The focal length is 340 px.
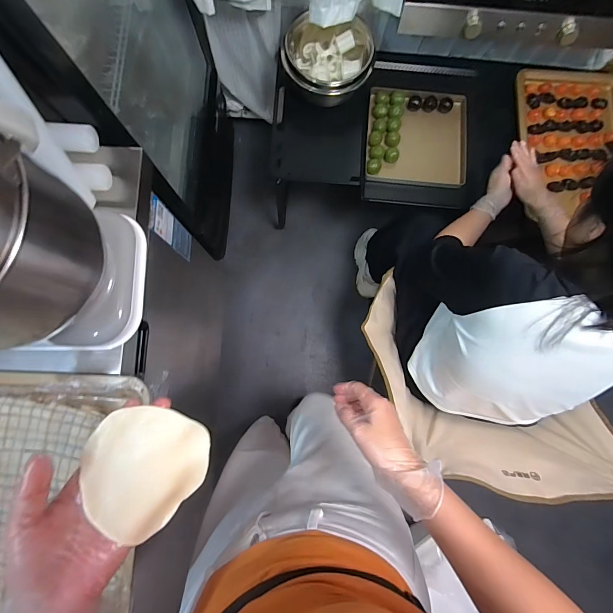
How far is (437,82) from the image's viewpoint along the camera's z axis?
46.35 inches

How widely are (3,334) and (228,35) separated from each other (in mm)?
1078

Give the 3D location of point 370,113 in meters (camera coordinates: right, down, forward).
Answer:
(0.194, -0.584, 1.021)

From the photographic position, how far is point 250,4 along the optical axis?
2.916 feet

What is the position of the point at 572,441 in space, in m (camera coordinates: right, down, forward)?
(0.650, 0.329, 0.826)

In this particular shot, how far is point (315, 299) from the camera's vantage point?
1391 mm

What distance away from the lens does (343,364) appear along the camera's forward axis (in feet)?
4.416

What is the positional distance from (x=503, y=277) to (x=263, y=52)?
104.0 centimetres

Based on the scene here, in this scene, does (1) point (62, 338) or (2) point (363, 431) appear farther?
(1) point (62, 338)

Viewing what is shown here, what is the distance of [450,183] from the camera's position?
1024 millimetres

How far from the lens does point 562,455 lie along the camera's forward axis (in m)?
0.794

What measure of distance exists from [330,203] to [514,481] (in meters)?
1.101

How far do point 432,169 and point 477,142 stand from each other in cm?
24.6

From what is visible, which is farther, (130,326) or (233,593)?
(130,326)

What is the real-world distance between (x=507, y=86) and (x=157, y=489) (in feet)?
4.624

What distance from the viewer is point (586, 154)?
1046 millimetres

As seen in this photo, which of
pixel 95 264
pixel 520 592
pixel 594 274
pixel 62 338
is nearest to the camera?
pixel 520 592

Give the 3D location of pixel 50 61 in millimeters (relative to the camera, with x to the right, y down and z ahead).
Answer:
(-334, -320, 442)

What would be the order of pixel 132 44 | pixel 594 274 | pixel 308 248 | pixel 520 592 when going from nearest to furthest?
pixel 520 592, pixel 594 274, pixel 132 44, pixel 308 248

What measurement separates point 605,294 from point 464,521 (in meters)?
0.418

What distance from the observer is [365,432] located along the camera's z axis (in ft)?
1.269

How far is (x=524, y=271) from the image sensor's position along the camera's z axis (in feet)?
1.869

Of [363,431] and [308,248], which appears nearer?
[363,431]
